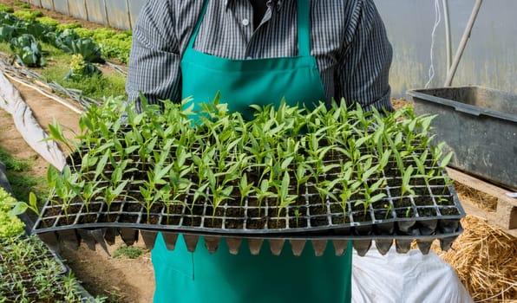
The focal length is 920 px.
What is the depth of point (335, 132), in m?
1.313
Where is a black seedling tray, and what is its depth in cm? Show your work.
Position in the image: (245, 216)
Endpoints: (37, 223), (464, 213)
Size in pixels = √((464 − 37)² + (223 − 213)²) = 427 px
Real size ≈ 56.0 cm
Distance from the camera = focal length × real size / size in pixels = 920 × 56.0 / 427 = 120.7 cm
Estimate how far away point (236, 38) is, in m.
1.375
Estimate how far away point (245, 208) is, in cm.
123.3
